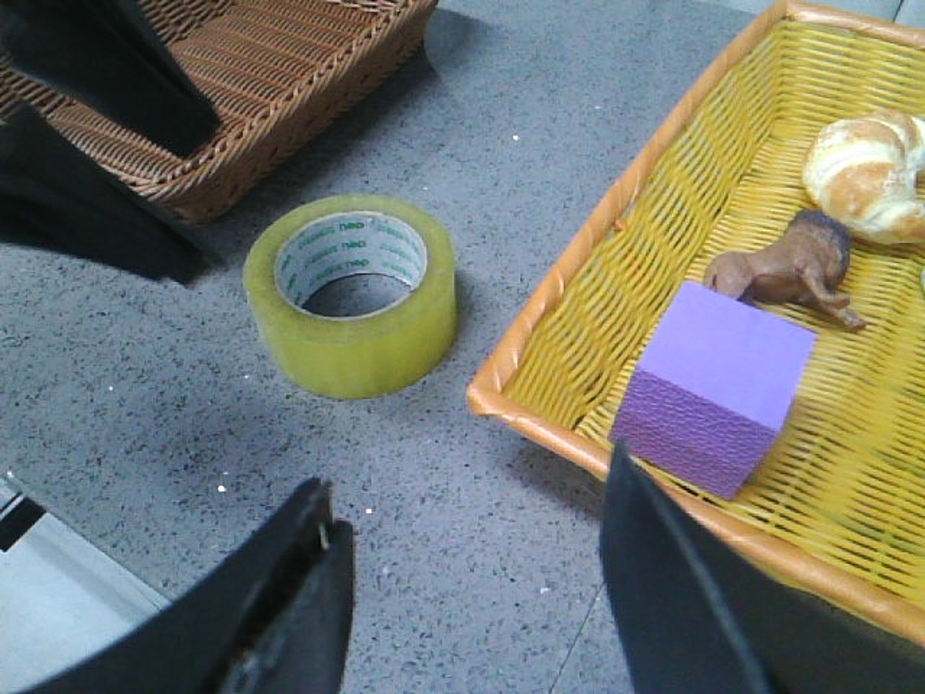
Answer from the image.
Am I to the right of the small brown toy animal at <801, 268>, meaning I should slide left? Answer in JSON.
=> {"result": false}
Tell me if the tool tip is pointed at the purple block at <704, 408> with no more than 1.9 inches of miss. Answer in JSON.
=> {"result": false}
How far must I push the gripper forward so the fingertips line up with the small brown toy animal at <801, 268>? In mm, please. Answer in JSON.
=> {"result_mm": 270}
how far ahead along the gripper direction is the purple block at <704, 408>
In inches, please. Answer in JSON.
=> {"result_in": 6.4}
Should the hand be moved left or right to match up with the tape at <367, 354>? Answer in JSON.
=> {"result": "left"}
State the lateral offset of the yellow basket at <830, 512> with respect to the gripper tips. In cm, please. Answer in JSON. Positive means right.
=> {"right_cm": 16.2}
